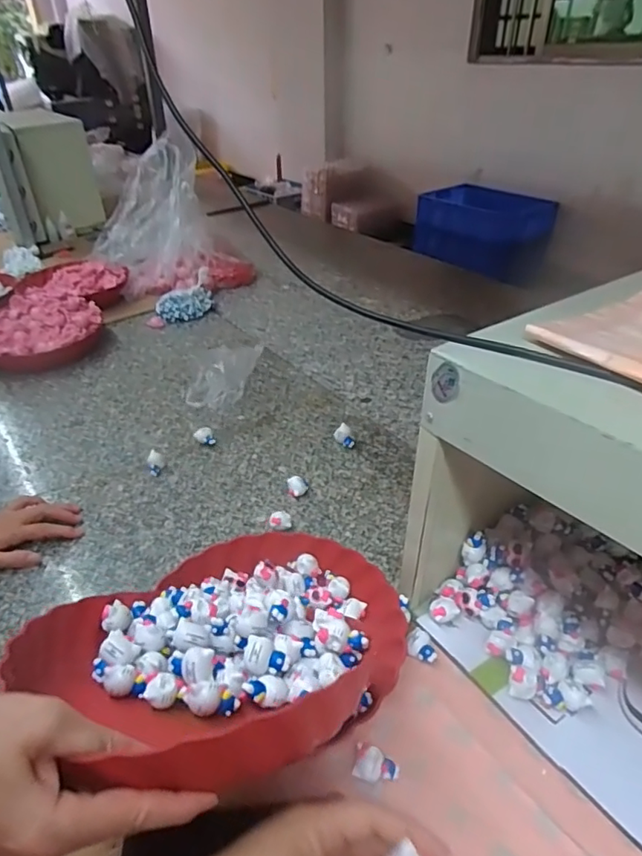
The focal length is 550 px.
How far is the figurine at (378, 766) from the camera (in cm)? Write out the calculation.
Edges: (352, 770), (399, 770)
Real span ≈ 3.8 cm
Apparent span = 399 - 352 = 47 px
Depth = focal length * real span / apparent span = 550 * 3.8 / 47 = 44.5 cm
